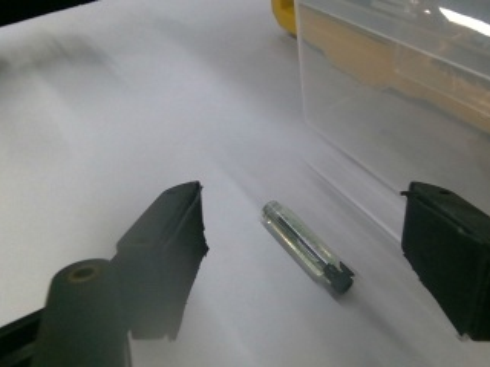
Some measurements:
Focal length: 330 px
The small tube measures 1.4 cm across.
The small tube sits 14.7 cm from the camera.
